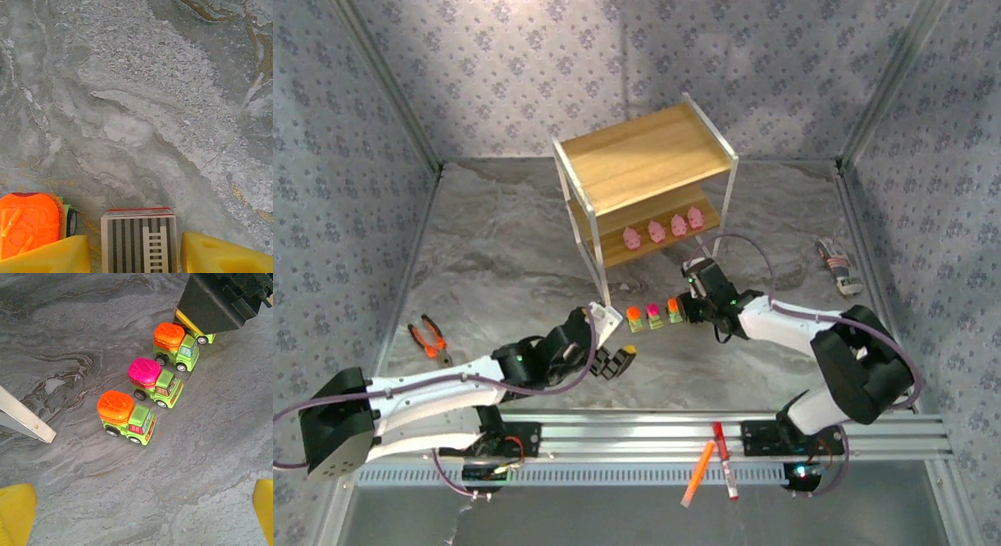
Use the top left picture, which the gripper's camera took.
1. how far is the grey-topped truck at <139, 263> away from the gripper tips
roughly 0.9 centimeters
